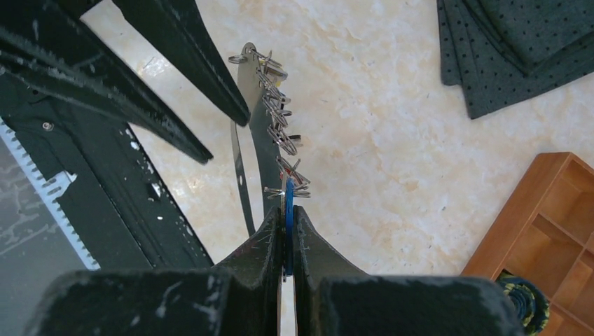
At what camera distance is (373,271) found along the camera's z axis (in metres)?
0.409

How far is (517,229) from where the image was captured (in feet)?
1.259

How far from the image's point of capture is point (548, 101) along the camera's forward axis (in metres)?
0.434

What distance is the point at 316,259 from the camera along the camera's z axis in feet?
0.269

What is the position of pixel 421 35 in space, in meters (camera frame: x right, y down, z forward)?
(0.170, -0.185, 0.411)

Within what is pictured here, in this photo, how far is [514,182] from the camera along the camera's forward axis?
0.430 metres

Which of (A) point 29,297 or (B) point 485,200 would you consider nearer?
(A) point 29,297

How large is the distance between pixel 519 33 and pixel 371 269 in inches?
14.15

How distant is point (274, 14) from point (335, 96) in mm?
132

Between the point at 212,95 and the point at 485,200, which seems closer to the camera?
the point at 212,95

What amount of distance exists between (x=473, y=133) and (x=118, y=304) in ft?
1.566

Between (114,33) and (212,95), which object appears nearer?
(212,95)

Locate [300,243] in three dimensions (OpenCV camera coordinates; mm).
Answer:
(1, 23, 95)

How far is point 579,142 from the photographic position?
440 mm

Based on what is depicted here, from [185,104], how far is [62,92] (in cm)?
26.9

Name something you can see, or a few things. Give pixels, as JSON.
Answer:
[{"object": "keyring", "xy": [254, 92]}, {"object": "blue key", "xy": [288, 192]}]

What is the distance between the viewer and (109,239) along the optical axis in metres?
0.367

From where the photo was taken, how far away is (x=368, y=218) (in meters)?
0.407
